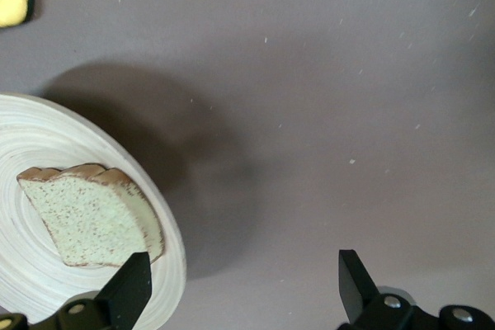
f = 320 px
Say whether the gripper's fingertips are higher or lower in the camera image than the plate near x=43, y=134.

lower

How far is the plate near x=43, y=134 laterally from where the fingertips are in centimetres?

left: 21.2 cm

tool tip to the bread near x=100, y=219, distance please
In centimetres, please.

19.5 cm

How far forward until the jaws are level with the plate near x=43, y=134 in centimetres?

16.3 cm

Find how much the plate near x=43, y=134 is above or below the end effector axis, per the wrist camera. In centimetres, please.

up: 4.7 cm

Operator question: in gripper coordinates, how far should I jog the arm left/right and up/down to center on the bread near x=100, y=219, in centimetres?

left: 14.2 cm, then down: 2.9 cm

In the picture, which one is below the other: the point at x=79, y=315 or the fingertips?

the point at x=79, y=315

